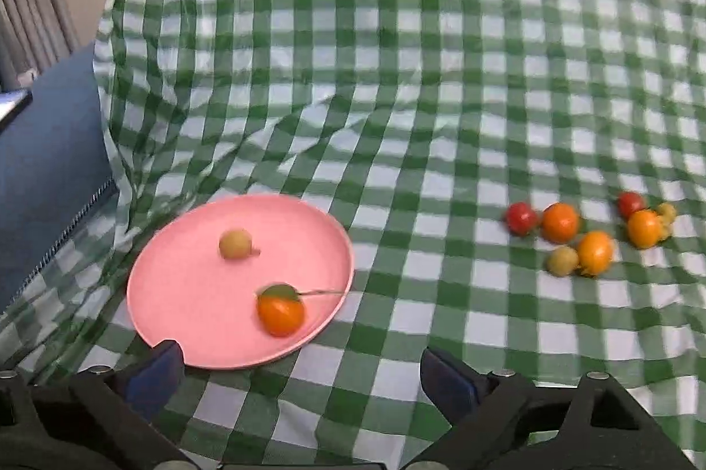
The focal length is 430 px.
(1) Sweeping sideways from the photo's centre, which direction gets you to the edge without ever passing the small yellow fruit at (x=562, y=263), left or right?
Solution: Left.
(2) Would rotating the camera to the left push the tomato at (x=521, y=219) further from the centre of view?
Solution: Yes.
